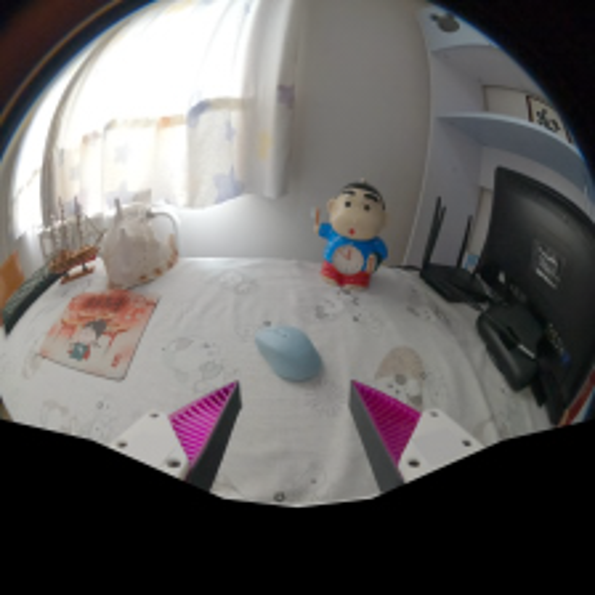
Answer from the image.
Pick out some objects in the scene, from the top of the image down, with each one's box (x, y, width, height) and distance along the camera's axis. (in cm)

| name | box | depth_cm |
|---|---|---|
| cartoon boy figurine | [313, 181, 75, 109] | 43.9 |
| white fabric-covered pitcher | [101, 199, 77, 91] | 37.3 |
| light blue computer mouse | [255, 327, 66, 55] | 28.3 |

